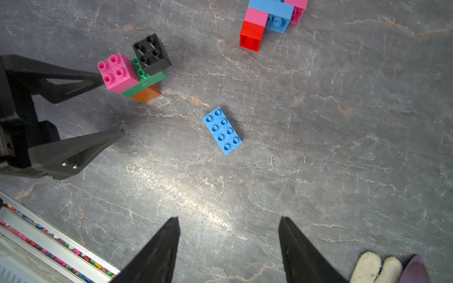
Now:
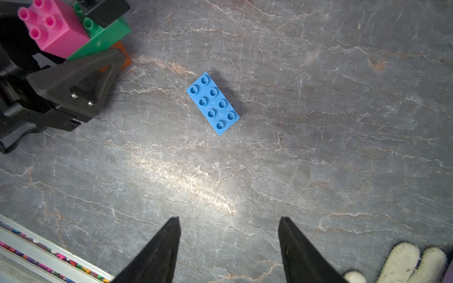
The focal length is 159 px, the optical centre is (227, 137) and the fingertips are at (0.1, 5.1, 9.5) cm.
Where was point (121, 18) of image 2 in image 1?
[164, 70]
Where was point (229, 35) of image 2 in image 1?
[237, 80]
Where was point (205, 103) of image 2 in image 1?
[216, 130]
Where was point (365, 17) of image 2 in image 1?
[336, 76]
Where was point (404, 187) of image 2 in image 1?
[368, 205]
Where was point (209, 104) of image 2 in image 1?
[219, 130]
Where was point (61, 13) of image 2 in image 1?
[126, 66]
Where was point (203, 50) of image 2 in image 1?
[216, 89]
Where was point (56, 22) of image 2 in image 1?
[123, 73]
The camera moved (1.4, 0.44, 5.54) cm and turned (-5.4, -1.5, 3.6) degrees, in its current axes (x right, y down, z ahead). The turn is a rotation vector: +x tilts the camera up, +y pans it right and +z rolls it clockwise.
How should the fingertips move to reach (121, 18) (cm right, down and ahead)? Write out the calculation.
Same point in image 1: (164, 70)
Lens distortion: small
With the camera's turn undone = (164, 70) rotated by (5.4, 1.5, -3.6) degrees = (161, 57)
Shift in x = 161 − 121 = 40 px
Pixels from centre = 161 − 227 = -66 px
Depth = (focal length × move right − pixels from centre × move ahead) / shift = (159 × 1.4 − (-66) × 5.54) / 40 = (222.6 − (-365.64)) / 40 = 588.24 / 40 = 14.7 cm
Right of the camera ≈ -9.9 cm
Down from the camera ≈ -10.3 cm
Offset = (right, down, depth) − fingertips = (-9.9, -10.3, 14.7) − (0.1, 5.1, 9.5) = (-10.0, -15.4, 5.2) cm
Between the fingers? no
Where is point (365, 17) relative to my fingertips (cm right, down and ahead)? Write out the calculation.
Same point in image 1: (336, 76)
Lens distortion: small
With the camera's turn undone = (336, 76) rotated by (5.4, 1.5, -3.6) degrees = (343, 49)
Shift in y = 49 − 17 = 32 px
Pixels from centre = 49 − 137 = -88 px
Depth = (focal length × move down − pixels from centre × move ahead) / shift = (159 × 0.44 − (-88) × 5.54) / 32 = (69.96 − (-487.52)) / 32 = 557.48 / 32 = 17.4 cm
Right of the camera ≈ 15.2 cm
Down from the camera ≈ -12.3 cm
Offset = (right, down, depth) − fingertips = (15.2, -12.3, 17.4) − (0.1, 5.1, 9.5) = (15.1, -17.4, 7.9) cm
Between the fingers? no
